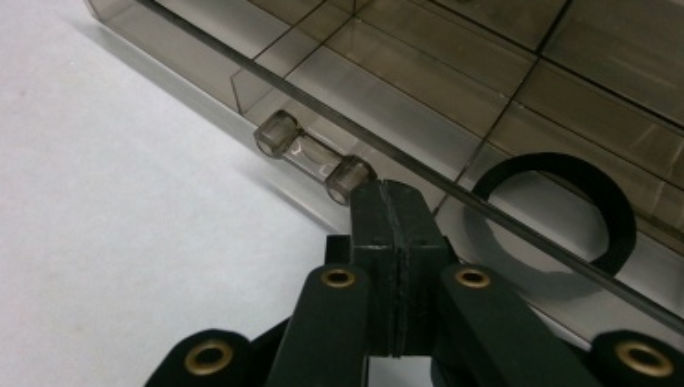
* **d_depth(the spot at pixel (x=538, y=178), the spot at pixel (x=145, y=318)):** 2.4 cm.
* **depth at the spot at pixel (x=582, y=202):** 12.6 cm.
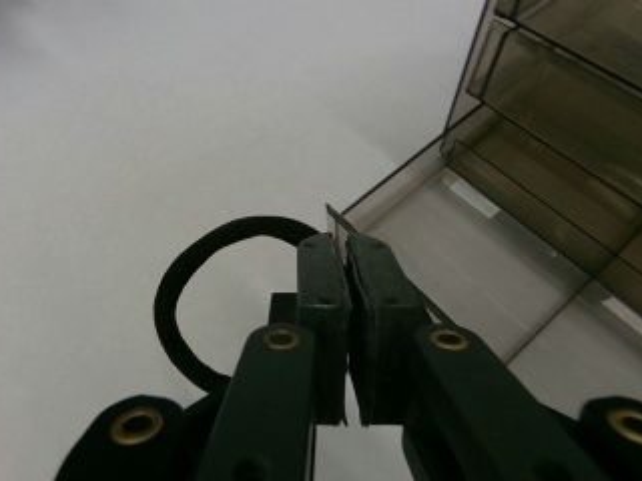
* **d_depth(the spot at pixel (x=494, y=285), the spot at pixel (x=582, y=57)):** 4.2 cm.
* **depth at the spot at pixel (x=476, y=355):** 6.5 cm.
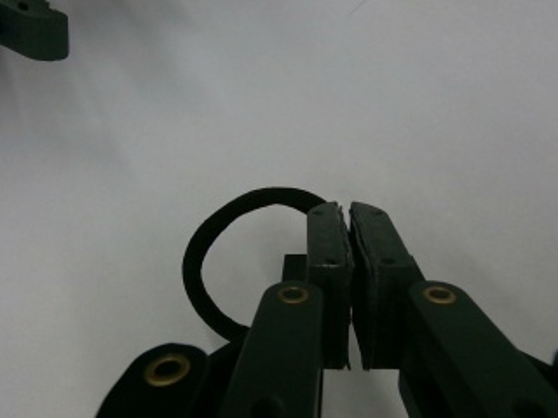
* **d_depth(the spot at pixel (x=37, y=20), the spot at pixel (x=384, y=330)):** 6.1 cm.
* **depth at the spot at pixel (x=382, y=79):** 17.2 cm.
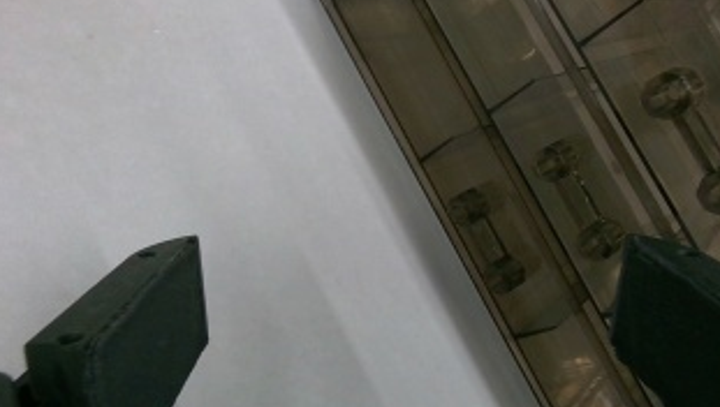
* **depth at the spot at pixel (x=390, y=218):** 17.2 cm.
